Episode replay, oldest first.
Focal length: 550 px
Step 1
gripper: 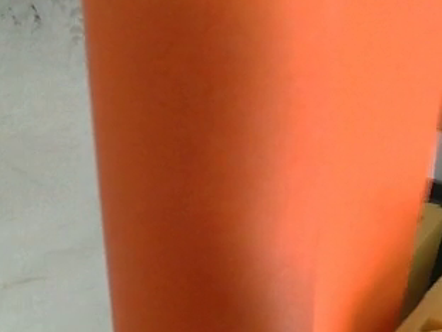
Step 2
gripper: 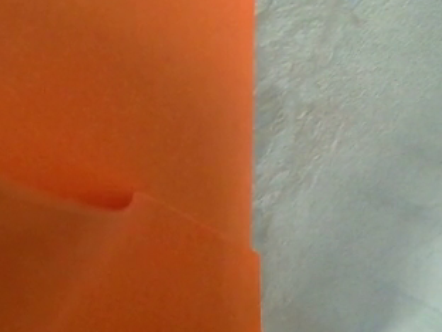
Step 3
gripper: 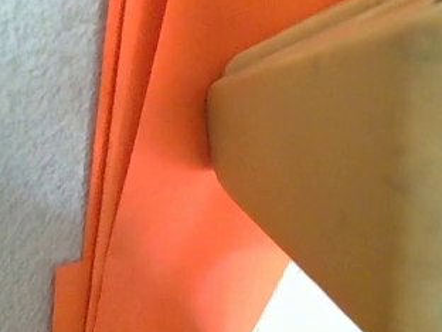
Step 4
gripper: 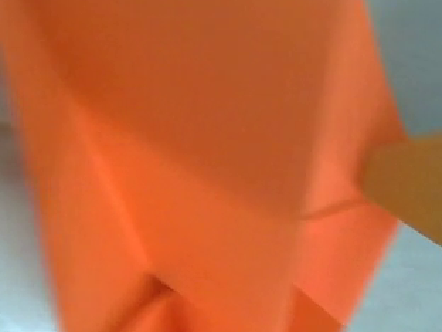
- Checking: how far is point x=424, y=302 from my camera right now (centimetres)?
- 24.8 cm
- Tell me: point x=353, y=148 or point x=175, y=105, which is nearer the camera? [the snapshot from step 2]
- point x=175, y=105
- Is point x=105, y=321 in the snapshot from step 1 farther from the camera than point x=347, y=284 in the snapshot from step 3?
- yes
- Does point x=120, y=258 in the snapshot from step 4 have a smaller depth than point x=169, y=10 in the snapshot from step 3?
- no
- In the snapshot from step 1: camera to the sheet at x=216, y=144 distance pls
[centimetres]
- 4.1 cm
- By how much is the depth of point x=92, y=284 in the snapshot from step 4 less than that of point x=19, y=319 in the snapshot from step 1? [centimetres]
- 14.3 cm
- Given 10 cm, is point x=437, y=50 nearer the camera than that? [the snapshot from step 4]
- no
